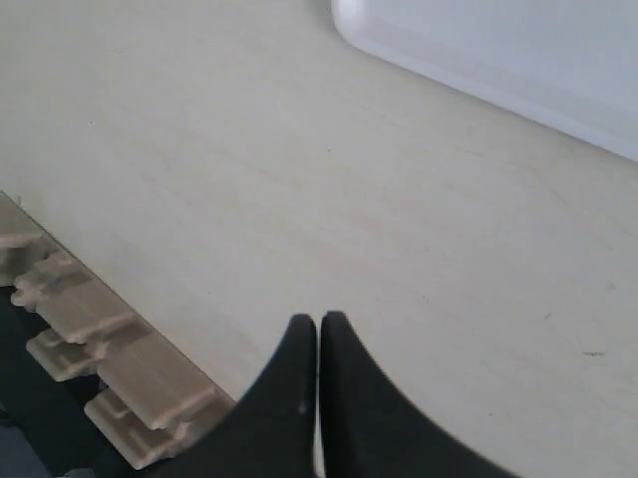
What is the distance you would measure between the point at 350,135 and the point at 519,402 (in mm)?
185

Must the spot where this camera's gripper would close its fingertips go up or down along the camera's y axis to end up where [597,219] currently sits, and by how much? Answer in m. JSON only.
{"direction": "up", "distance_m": 0.032}

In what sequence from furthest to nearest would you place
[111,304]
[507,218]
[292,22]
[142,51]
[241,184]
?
[111,304]
[142,51]
[241,184]
[292,22]
[507,218]

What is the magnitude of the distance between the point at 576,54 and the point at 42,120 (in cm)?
47.5

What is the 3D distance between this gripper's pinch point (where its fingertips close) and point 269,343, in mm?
255

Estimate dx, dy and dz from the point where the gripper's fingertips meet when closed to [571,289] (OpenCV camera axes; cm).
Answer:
(13.2, 0.5, 13.7)

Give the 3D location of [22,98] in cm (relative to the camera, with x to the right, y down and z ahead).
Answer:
(-30.4, -12.5, 51.2)

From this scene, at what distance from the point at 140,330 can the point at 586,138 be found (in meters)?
0.39

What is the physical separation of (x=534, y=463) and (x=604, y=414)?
0.05 meters

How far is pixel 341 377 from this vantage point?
0.284 ft

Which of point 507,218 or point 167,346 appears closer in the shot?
point 507,218

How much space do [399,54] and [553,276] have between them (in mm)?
153

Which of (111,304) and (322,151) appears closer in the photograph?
(322,151)

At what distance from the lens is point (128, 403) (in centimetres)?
40.7

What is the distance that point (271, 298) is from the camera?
360 millimetres

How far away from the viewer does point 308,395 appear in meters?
0.08

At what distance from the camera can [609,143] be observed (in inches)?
9.49

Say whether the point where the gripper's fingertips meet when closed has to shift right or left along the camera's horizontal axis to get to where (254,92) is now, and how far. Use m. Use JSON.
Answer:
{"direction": "left", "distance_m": 0.045}

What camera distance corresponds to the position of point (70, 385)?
488mm

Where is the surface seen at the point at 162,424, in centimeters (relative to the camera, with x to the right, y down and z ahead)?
(-12.3, 16.4, 39.4)

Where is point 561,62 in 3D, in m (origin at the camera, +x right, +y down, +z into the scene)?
(0.124, -0.080, 0.252)

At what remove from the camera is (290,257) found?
0.35 metres

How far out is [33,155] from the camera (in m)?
0.51

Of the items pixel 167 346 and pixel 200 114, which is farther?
pixel 167 346

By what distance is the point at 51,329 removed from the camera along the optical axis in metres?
0.47

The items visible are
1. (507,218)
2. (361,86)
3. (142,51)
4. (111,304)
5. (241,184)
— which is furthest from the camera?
(111,304)

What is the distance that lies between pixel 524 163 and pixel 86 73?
0.39m
